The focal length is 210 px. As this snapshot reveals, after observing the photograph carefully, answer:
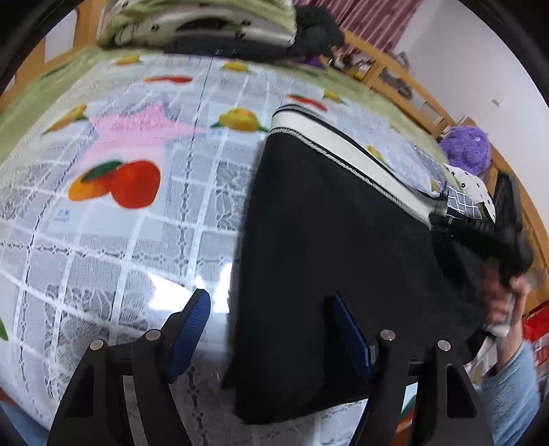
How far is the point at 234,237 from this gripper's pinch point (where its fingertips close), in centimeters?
4.5

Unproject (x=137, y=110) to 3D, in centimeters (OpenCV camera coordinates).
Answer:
(-15.8, -15.1, 17.9)

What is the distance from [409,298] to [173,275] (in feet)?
0.593

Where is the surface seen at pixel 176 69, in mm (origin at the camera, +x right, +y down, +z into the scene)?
(-172, -306, 262)

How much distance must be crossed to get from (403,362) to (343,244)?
0.326 ft

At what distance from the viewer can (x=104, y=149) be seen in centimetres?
13.8

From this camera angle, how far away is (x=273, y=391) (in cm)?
8.5

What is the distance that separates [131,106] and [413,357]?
330mm

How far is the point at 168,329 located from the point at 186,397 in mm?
48

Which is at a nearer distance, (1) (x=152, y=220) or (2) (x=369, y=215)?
(1) (x=152, y=220)

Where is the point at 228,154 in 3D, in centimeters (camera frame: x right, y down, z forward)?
(-4.0, -8.0, 18.8)

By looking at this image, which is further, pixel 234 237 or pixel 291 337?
pixel 234 237

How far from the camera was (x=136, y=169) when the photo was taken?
0.461 feet

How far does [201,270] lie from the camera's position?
12.3cm

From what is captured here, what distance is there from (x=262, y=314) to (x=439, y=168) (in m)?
0.870

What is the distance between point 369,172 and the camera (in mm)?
200

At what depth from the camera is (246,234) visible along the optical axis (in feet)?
0.459

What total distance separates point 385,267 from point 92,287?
0.208 meters

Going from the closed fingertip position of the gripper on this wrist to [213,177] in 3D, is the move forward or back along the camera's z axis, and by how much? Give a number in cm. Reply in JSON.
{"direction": "forward", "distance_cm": 3.5}

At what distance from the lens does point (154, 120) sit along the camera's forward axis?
0.590ft

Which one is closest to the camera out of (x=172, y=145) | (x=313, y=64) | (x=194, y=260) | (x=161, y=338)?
(x=161, y=338)

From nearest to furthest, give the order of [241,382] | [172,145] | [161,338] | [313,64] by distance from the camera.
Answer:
[161,338] → [241,382] → [172,145] → [313,64]

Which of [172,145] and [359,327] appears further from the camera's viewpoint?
[172,145]

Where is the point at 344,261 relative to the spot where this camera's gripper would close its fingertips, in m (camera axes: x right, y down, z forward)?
(0.050, -0.019, 0.007)

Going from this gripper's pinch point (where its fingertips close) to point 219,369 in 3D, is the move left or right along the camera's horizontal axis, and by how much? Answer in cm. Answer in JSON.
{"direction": "left", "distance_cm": 2.8}

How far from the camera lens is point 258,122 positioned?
241 millimetres

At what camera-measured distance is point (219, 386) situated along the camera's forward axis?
3.58 inches
